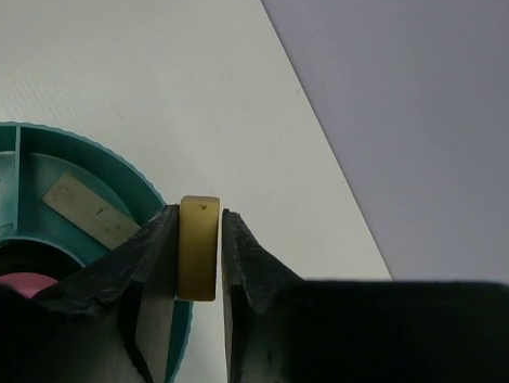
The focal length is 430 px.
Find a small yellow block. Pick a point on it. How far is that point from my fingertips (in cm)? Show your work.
Where the fingertips would meet: pixel (198, 219), depth ≈ 14.9 cm
Small yellow block: pixel (198, 260), depth ≈ 13.7 cm
Ahead = object depth − fingertip depth = 13.7 − 14.9 = -1.2 cm
Right of the fingertips ≈ 0.1 cm
Down from the fingertips ≈ 1.2 cm
Straight-line distance = √(ahead² + right² + down²) = √((-1.2)² + 0.1² + 1.2²) = 1.7 cm
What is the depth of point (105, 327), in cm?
6.6
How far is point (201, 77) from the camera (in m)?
0.308
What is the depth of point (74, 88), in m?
0.271
